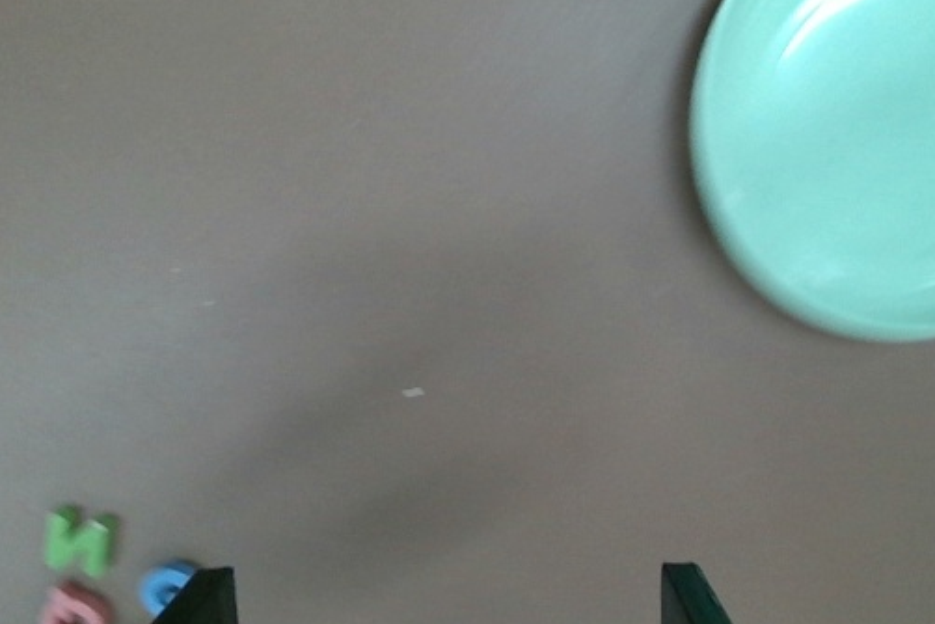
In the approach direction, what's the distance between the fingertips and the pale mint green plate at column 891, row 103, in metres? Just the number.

0.170

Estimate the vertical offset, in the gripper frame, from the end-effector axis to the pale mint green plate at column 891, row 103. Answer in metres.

up 0.136

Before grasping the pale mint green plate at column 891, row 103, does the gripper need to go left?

Nope.

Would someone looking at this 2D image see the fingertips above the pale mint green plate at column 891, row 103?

Nope.

